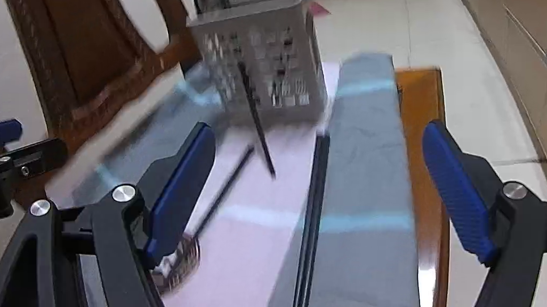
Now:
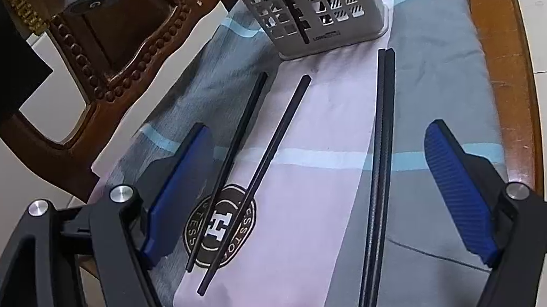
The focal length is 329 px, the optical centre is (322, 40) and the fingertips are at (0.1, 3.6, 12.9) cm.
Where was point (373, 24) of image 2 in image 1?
[315, 111]
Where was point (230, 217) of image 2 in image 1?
[175, 257]
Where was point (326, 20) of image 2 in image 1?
[276, 101]
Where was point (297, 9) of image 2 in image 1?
[252, 87]
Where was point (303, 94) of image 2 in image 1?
[247, 160]
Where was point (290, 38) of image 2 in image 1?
[241, 111]
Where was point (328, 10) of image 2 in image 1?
[278, 92]
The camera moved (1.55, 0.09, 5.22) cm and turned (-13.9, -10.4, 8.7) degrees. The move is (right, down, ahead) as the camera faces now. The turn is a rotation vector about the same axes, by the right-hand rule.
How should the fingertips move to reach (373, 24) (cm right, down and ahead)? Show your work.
Match in image 1: (315, 111)
Lens distortion: small
Without the rotation = (315, 111) rotated by (13.9, 10.4, -8.7) degrees = (379, 26)
Parallax in x = 379 - 373 = 6 px, too small to triangulate
Depth by eye ≈ 33.9 cm
Right of the camera = (x - centre x) * depth / focal length = (373 - 322) * 33.9 / 329 = 5.3 cm
Down from the camera = (y - centre y) * depth / focal length = (24 - 40) * 33.9 / 329 = -1.6 cm
Offset = (right, down, depth) - fingertips = (5.3, -1.6, 33.9) - (0.1, 3.6, 12.9) = (5.2, -5.2, 21.0) cm
Between the fingers? no
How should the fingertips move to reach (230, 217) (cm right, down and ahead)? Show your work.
Match in image 1: (175, 257)
Lens distortion: too large to triangulate
Depth by eye ≈ 23.1 cm
Right of the camera ≈ -7.5 cm
Down from the camera ≈ 14.4 cm
Offset = (right, down, depth) - fingertips = (-7.5, 14.4, 23.1) - (0.1, 3.6, 12.9) = (-7.6, 10.8, 10.2) cm
Between the fingers? no
